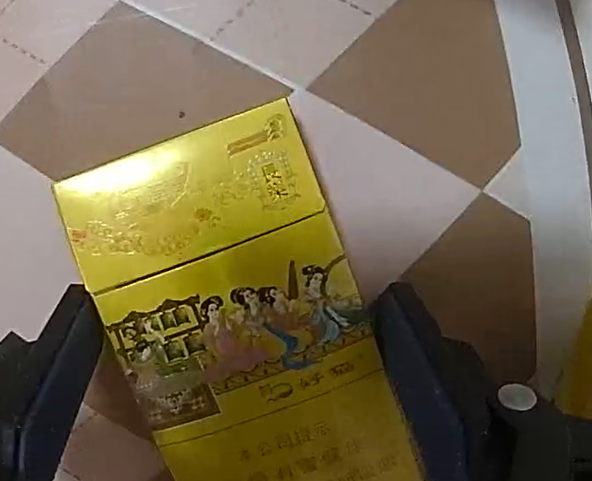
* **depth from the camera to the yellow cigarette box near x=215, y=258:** 12 centimeters
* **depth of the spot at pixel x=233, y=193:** 12 centimeters
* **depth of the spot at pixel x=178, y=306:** 12 centimeters
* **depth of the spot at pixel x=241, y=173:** 12 centimeters
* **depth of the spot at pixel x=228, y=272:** 12 centimeters
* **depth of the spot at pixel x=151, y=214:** 12 centimeters
